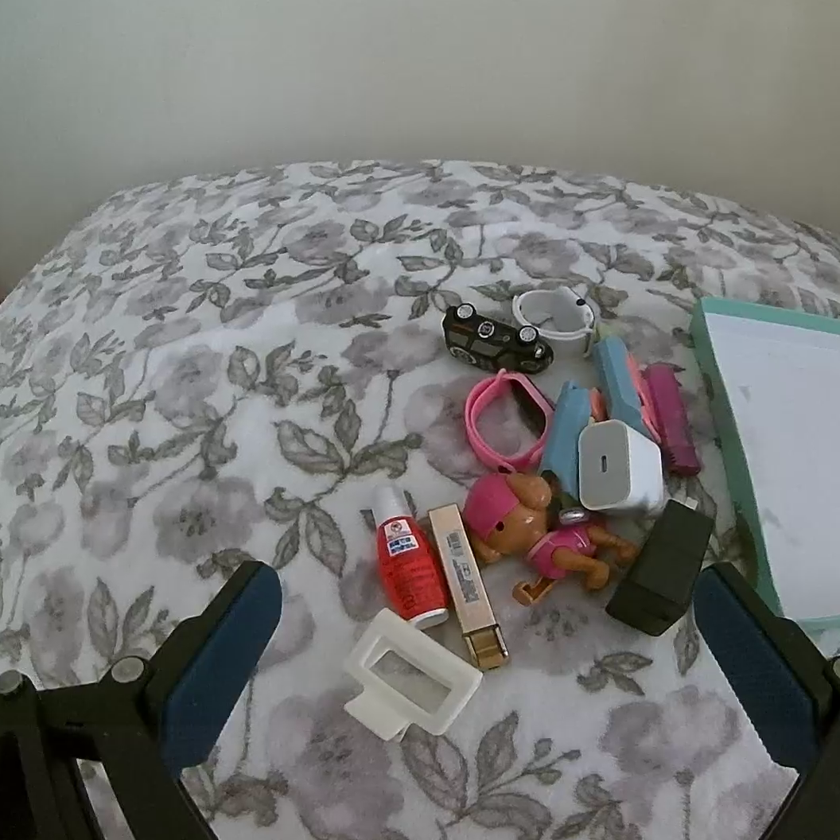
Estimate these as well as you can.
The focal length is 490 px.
Looking through the camera, which side of the white charger at pixel (620, 466) does the gold tube sit on, left or right? Answer: left
Suppose a cable pulls the black toy car and the black charger at pixel (660, 568) toward the lens at the same speed. Does the black charger at pixel (660, 568) arrive first? Answer: yes
A guess about which side of the white charger at pixel (620, 466) the red bottle at pixel (406, 558) is on turned out correct. Which side was guessed, left or right? Answer: left
If the wrist camera were aimed at the black toy car, which way should it pan to aim at the black charger at pixel (660, 568), right or left? Answer: right
If a tool must reach the black charger at pixel (660, 568) from the side not facing the black toy car, is that right or left, from the camera's view? Answer: right
